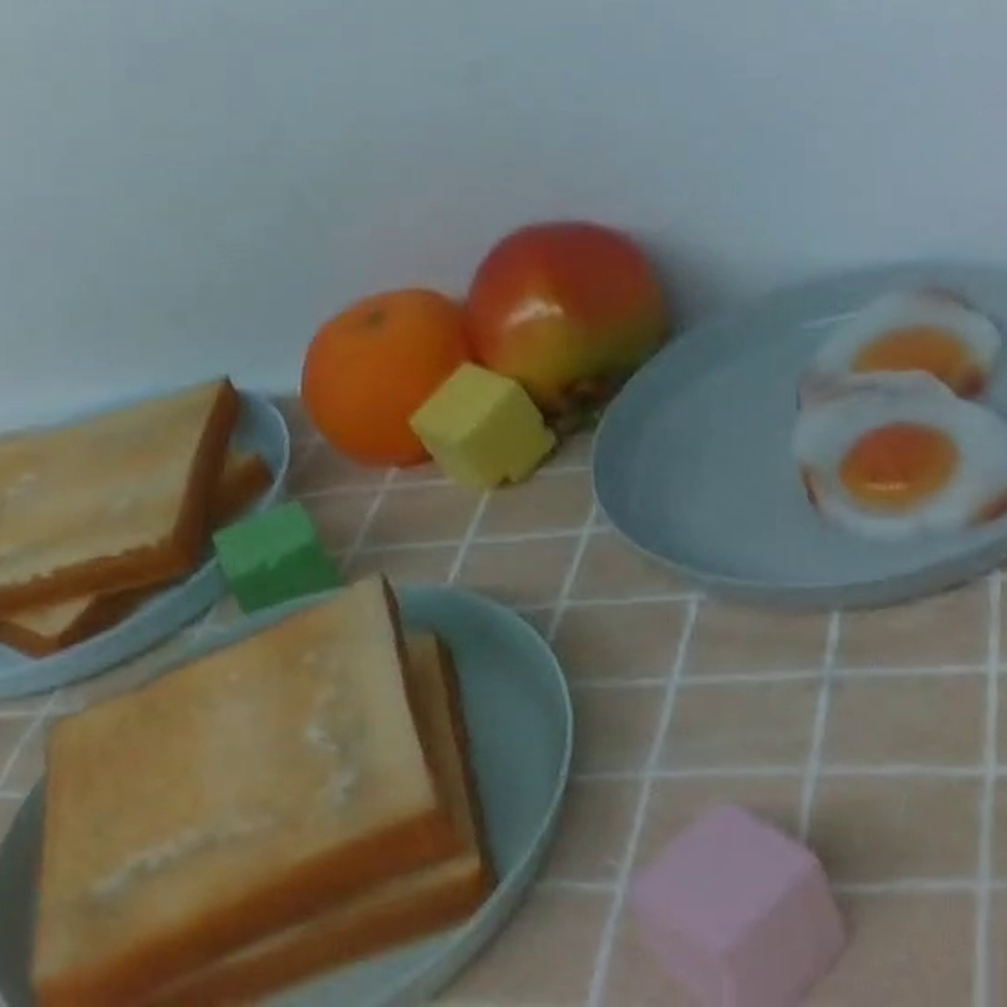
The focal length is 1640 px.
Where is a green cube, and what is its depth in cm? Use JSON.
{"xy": [273, 557], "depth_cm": 58.0}
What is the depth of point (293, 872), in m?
0.43
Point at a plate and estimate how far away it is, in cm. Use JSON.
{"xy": [691, 452], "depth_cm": 60.7}
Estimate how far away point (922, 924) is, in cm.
41.0
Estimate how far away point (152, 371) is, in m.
0.77
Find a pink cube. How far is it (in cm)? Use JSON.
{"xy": [731, 901], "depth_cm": 39.2}
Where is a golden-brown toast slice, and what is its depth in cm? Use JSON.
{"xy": [241, 787], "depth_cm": 46.6}
